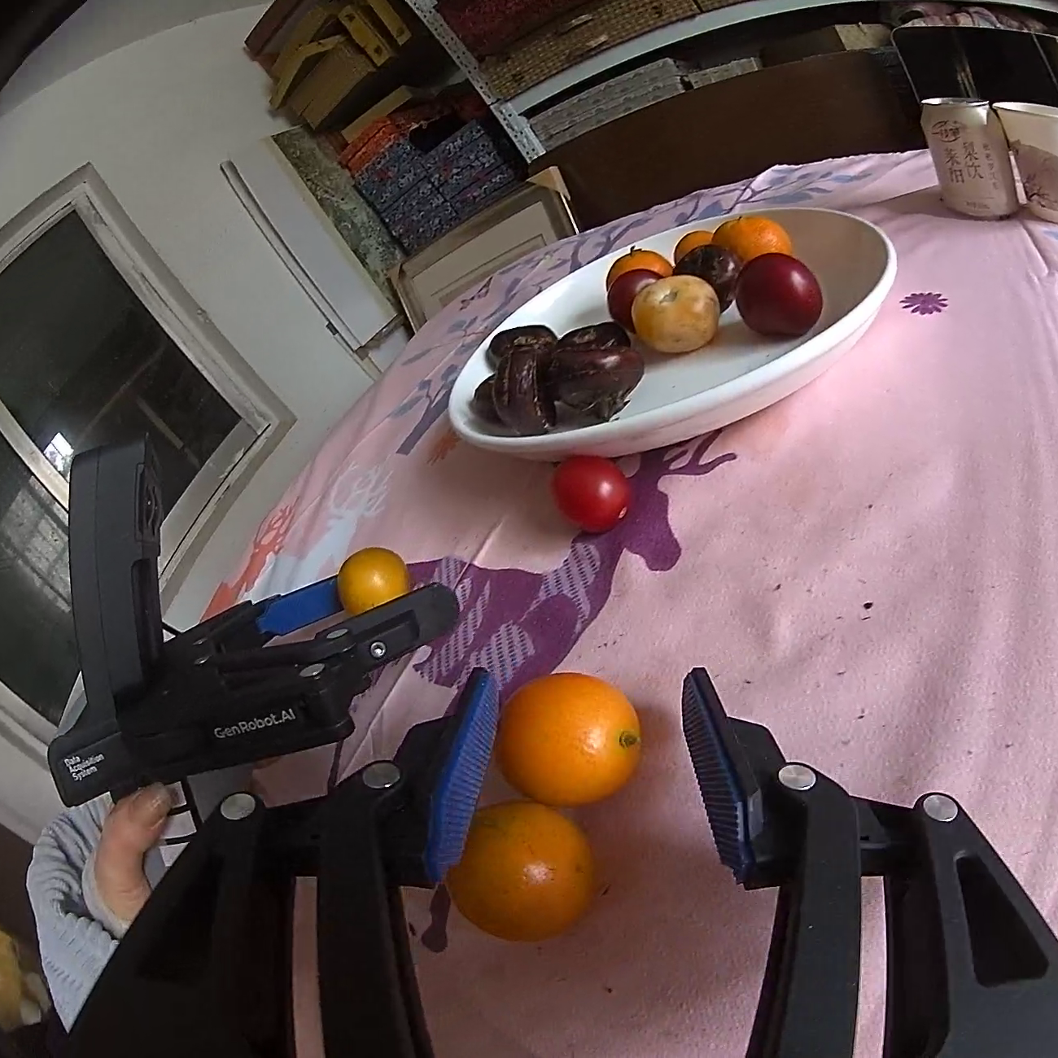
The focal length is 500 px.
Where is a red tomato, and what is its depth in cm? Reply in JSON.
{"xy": [590, 490], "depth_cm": 18.3}
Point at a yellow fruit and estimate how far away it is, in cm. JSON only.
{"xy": [522, 876], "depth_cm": 9.3}
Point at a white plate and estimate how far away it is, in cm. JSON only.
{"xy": [853, 269], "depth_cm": 20.2}
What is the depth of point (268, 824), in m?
0.063
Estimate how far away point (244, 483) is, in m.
1.087
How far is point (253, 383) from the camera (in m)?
1.105
